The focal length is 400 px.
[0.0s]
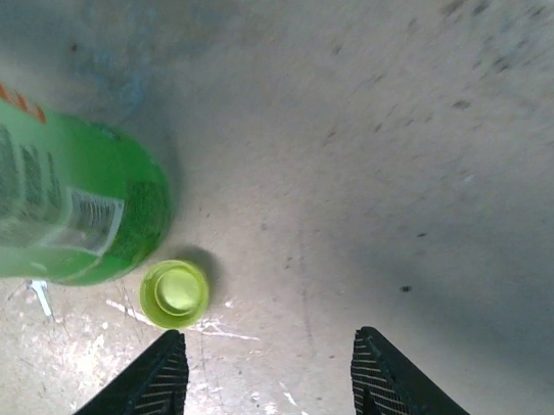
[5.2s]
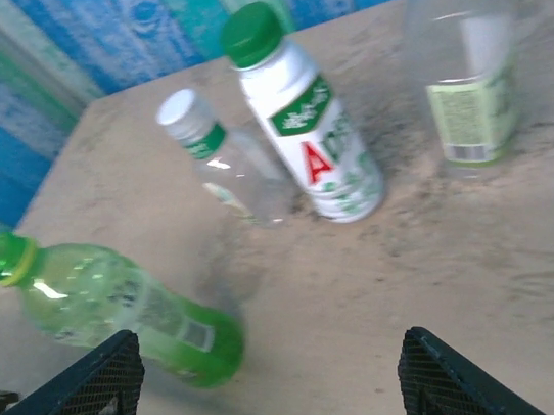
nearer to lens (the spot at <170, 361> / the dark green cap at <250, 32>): the dark green cap at <250, 32>
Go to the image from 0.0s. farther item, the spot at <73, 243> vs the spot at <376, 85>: the spot at <376, 85>
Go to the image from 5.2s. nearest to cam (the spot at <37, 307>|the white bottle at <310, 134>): the spot at <37, 307>
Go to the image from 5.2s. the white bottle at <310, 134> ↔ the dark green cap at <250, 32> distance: 3.2in
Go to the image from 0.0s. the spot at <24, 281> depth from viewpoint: 7.5in
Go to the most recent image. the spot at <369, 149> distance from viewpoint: 16.4in
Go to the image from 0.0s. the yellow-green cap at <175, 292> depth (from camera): 6.9in
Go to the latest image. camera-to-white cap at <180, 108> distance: 12.5in
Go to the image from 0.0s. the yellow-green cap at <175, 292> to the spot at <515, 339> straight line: 5.8in
